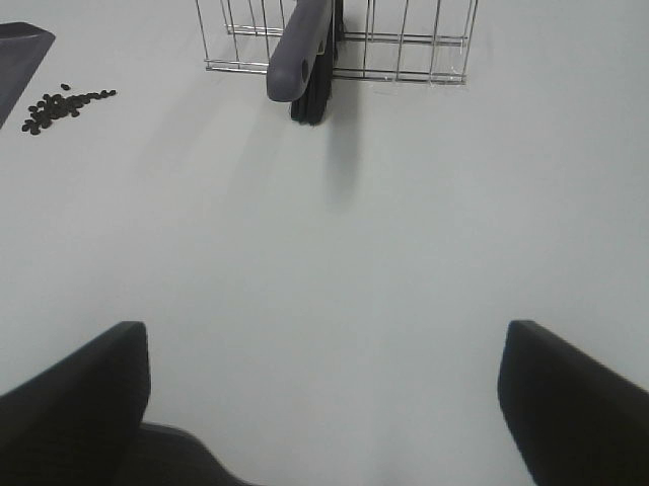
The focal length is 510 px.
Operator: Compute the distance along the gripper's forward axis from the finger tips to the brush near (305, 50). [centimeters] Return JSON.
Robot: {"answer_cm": 29.6}
